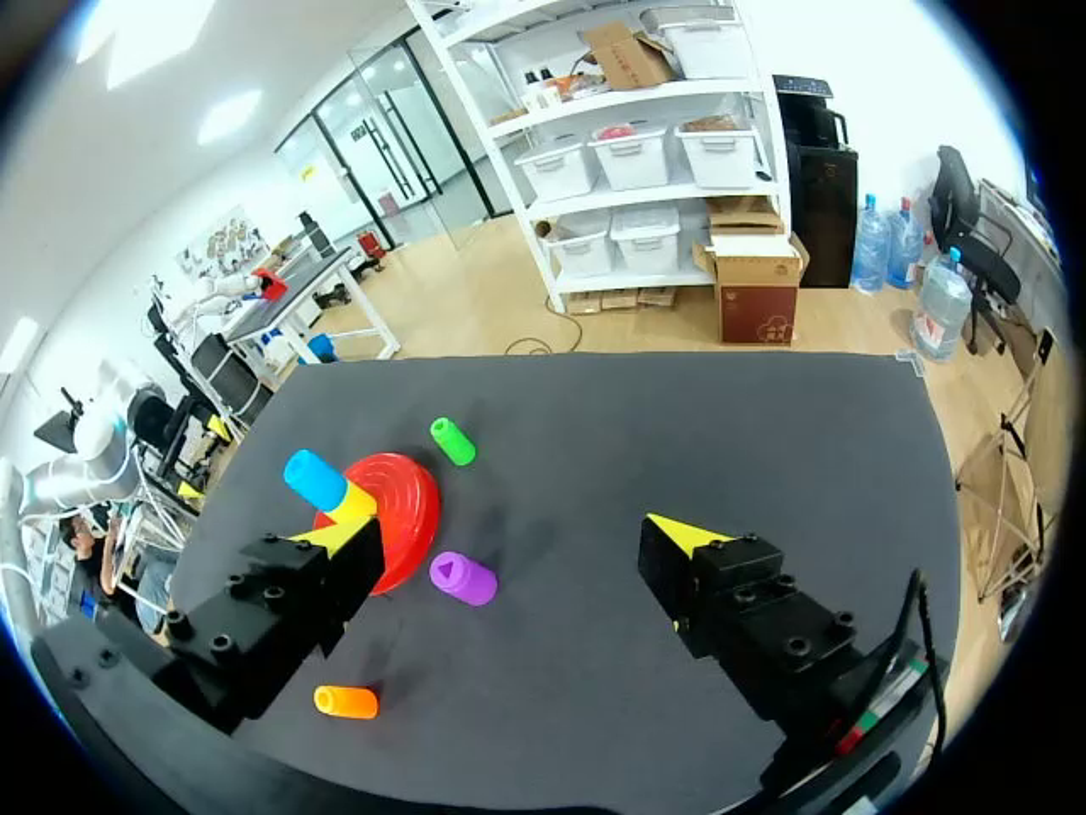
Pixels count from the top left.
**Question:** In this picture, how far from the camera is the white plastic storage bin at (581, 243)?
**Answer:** 153.4 cm.

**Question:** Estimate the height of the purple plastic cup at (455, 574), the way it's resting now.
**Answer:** 5.4 cm.

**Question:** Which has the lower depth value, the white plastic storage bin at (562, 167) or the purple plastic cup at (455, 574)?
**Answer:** The purple plastic cup.

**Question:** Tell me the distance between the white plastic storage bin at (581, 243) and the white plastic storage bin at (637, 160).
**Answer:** 48.9 cm.

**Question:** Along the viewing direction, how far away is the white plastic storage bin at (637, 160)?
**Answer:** 114.0 cm.

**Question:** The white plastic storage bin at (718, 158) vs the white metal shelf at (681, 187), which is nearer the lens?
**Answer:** The white plastic storage bin.

